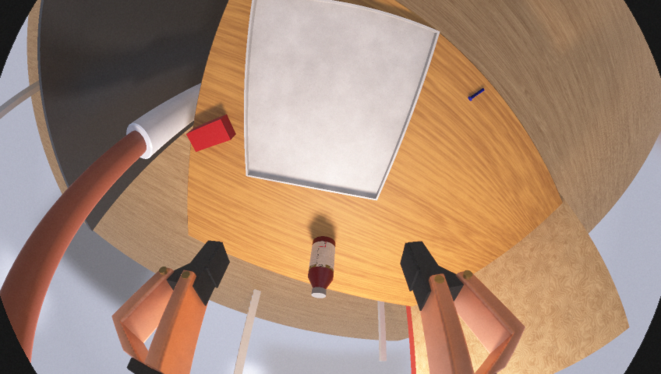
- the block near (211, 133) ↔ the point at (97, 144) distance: 40.1 centimeters
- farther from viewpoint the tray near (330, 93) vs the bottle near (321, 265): The bottle
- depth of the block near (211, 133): 31.4 centimeters
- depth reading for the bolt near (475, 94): 25.7 centimeters
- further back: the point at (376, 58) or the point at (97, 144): The point at (97, 144)
